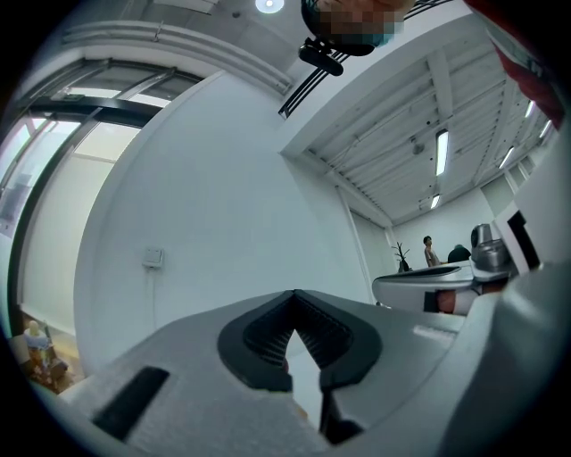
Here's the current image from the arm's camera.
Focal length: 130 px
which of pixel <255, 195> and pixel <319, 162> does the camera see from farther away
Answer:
Pixel <319, 162>
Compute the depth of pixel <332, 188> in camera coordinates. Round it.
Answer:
~6 ft
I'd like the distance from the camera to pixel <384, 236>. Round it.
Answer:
~13 ft
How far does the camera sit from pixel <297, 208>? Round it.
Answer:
~4 ft
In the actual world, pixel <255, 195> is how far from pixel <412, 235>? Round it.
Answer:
~18 ft
